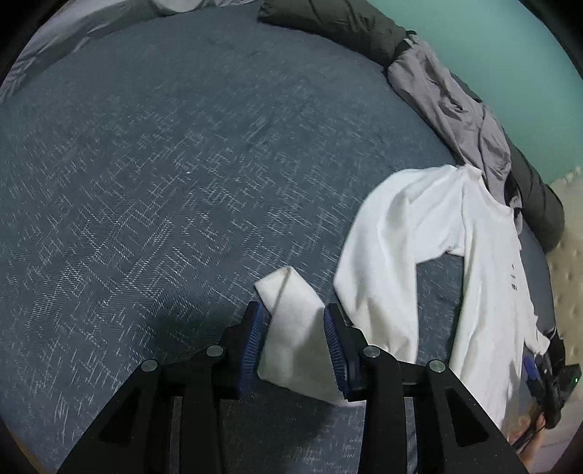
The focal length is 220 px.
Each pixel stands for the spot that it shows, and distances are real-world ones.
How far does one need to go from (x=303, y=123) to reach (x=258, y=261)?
0.186 m

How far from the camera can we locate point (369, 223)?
20.3 cm

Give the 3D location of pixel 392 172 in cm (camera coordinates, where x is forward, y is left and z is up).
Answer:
(26.8, -13.7, 10.4)

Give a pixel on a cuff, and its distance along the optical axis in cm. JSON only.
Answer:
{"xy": [292, 328], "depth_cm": 14.3}

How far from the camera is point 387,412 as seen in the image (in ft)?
0.152

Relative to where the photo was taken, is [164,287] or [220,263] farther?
[220,263]

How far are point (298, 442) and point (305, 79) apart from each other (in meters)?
0.467

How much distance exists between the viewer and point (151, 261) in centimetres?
13.4

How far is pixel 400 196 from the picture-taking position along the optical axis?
0.236m

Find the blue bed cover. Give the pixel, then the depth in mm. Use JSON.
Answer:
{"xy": [164, 164], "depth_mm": 162}

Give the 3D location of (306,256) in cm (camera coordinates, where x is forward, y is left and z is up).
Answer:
(17.8, -1.2, -0.5)

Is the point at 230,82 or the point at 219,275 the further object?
the point at 230,82

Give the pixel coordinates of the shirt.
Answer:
[485,263]

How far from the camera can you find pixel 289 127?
23.1 centimetres

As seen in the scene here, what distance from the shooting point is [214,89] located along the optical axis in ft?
0.718

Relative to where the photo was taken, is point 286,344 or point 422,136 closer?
point 286,344

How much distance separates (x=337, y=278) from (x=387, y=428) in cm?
13.6

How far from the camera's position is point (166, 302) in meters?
0.128

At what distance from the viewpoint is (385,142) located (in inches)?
11.71

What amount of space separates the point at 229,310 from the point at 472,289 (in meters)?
0.319
